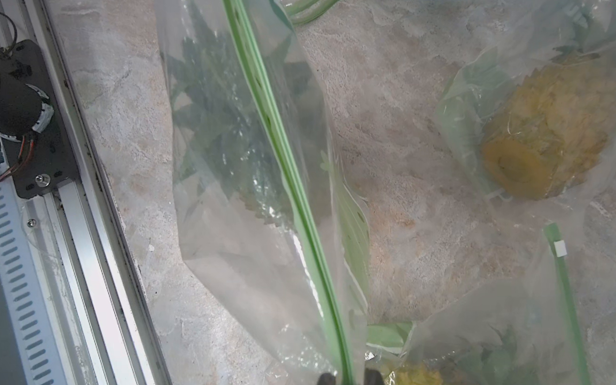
1. Give the 3D distance separating point (161,322) and point (75,358). Use cm. Round it.
They're about 10 centimetres apart.
2. Say the depth of point (409,6). Use cm. Round it.
That's 44 centimetres.
3. How far back from the lens is point (75,358), in cm? Round it.
I'd say 39 centimetres.
4. I need to know which of point (261,381) and point (588,157) is farther from the camera.
The more distant is point (261,381).
